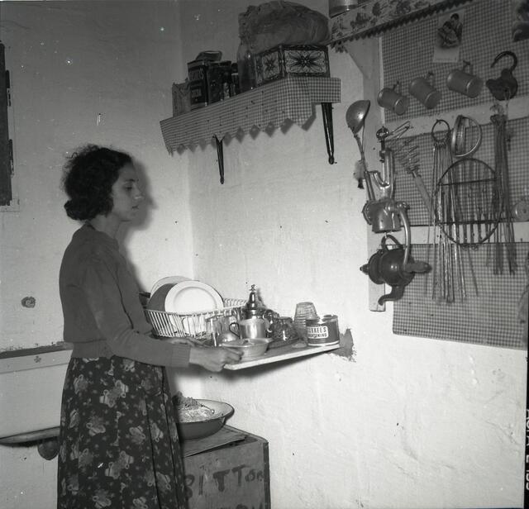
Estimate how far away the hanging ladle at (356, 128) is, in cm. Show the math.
Edge pixels: (364, 99), (368, 200)
Real size ≈ 29.5 cm
Apparent size = sqrt((368 - 364)^2 + (200 - 99)^2) = 101 px
Focal length ≈ 630 px
Depth = focal length * real size / apparent size = 630 * 29.5 / 101 = 184.0 cm
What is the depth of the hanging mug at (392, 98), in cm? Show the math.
Edge pixels: (384, 87), (402, 115)
Real size ≈ 9.3 cm
Apparent size = sqrt((402 - 384)^2 + (115 - 87)^2) = 33 px
Depth = focal length * real size / apparent size = 630 * 9.3 / 33 = 177.5 cm
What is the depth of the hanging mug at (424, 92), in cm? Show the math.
Edge pixels: (418, 76), (431, 110)
Real size ≈ 9.4 cm
Apparent size = sqrt((431 - 418)^2 + (110 - 76)^2) = 36 px
Depth = focal length * real size / apparent size = 630 * 9.4 / 36 = 164.5 cm
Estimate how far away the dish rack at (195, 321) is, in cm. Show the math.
Edge pixels: (147, 316), (244, 304)
Real size ≈ 34.3 cm
Apparent size = sqrt((244 - 147)^2 + (316 - 304)^2) = 98 px
Depth = focal length * real size / apparent size = 630 * 34.3 / 98 = 220.5 cm
